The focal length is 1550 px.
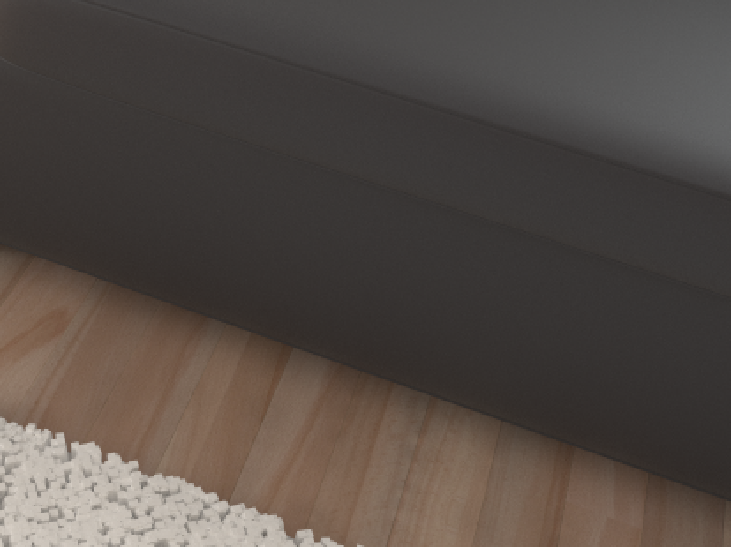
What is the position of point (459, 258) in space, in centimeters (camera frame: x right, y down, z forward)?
(10, -2, 171)

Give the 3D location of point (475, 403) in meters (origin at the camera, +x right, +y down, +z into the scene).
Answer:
(0.12, 0.14, 1.83)

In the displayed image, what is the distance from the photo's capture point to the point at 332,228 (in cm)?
173

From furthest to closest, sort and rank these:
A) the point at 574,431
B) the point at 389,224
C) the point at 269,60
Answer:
the point at 574,431 → the point at 389,224 → the point at 269,60

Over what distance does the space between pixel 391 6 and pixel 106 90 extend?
1.05 feet

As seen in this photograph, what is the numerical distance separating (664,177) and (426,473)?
1.55 ft

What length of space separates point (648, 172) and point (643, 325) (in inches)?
8.1

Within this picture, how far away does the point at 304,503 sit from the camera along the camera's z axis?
69.5 inches

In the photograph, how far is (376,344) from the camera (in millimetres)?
1811

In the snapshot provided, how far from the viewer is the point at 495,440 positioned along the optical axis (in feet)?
6.22

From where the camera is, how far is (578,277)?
1.69 metres

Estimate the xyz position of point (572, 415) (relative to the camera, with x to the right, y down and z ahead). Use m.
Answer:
(0.22, 0.15, 1.80)

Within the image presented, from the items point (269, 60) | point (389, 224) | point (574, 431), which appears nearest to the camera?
point (269, 60)

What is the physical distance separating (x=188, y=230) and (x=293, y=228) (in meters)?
0.13

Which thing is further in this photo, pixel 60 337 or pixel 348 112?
pixel 60 337

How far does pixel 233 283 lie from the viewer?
181 centimetres

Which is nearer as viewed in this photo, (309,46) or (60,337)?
(309,46)

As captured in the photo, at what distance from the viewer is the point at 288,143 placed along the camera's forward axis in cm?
164

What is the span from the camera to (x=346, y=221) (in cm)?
172

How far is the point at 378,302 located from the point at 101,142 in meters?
0.35

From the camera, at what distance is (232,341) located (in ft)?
6.31

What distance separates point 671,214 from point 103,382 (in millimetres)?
674

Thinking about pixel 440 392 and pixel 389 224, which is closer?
pixel 389 224
